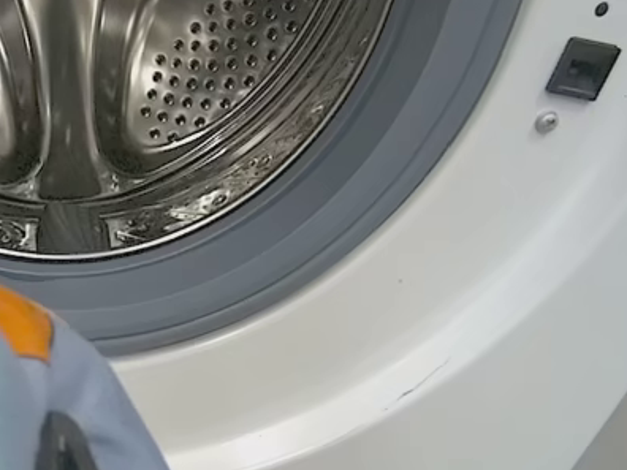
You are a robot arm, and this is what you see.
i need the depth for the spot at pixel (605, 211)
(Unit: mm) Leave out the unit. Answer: 369
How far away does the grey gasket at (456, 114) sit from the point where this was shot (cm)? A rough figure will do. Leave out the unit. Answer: 34
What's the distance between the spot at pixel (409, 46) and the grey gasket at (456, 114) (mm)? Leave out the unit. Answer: 32
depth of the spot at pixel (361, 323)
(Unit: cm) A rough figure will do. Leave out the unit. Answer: 38
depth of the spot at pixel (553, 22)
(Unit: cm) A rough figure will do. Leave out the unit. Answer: 34
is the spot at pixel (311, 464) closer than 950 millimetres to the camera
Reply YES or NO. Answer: YES
